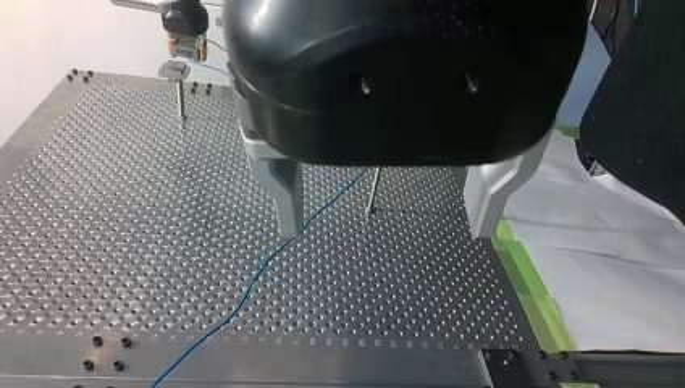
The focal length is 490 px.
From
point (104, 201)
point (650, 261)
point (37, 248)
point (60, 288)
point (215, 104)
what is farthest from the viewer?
point (215, 104)

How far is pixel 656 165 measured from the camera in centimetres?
96.1

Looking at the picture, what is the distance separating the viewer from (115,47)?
1446 mm

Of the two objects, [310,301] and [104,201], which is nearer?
[310,301]

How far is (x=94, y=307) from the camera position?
57.5cm

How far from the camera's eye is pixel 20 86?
1.50 meters

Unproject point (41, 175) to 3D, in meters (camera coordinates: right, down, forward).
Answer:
(-0.466, -0.051, 0.748)

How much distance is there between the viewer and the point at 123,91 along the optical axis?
986 millimetres

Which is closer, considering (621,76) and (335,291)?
(335,291)

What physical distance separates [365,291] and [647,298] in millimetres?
435

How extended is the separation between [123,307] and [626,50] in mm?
1054

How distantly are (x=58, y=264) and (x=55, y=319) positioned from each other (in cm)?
8.9

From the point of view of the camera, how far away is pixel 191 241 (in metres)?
0.68

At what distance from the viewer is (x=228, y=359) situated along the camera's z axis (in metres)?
0.55

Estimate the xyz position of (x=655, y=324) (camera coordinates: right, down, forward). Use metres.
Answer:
(0.436, 0.163, 0.699)

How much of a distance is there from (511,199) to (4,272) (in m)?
0.78

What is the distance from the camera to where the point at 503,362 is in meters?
0.60

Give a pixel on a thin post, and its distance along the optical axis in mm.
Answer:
(375, 189), 779 mm

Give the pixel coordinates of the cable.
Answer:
(259,270)
